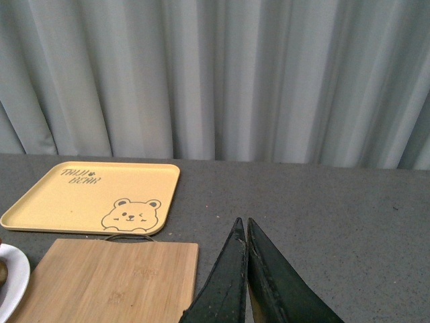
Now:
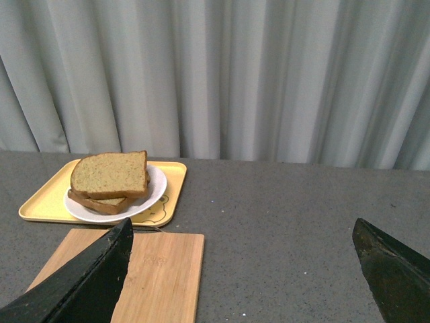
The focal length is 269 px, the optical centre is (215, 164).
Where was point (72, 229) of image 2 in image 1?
[57, 239]
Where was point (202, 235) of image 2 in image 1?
[196, 244]
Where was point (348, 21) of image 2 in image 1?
[348, 14]
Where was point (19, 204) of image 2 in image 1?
[2, 212]
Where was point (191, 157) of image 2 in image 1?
[184, 158]
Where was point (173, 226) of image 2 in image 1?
[166, 234]
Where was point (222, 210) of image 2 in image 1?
[217, 216]
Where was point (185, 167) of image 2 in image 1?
[178, 169]
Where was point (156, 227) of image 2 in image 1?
[147, 236]
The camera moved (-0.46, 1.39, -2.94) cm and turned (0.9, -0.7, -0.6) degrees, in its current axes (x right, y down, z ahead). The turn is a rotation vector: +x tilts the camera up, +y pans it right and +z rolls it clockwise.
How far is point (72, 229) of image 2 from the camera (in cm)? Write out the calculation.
In image 1: (57, 239)
Lens distortion: small
Corrected for the turn = (57, 239) rotated by (-0.9, 0.7, 0.6) degrees = (60, 241)
Disparity in x = 60 − 72 = -12 px
Pixels from centre = 60 − 215 = -155 px
Depth = (focal length × move right − pixels from centre × move ahead) / disparity = (269 × (-0.46) − (-155) × (-2.94)) / (-12) = (-123.74 − 455.7) / (-12) = -579.44 / (-12) = 48.3 cm
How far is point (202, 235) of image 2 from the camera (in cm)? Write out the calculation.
In image 1: (196, 244)
Lens distortion: small
Corrected for the turn = (196, 244) rotated by (-0.9, 0.7, 0.6) degrees = (198, 248)
Disparity in y = 248 − 235 = 13 px
Pixels from centre = 248 − 164 = 84 px
Depth = (focal length × move down − pixels from centre × move ahead) / disparity = (269 × 1.39 − 84 × (-2.94)) / 13 = (373.91 − (-246.96)) / 13 = 620.87 / 13 = 47.8 cm
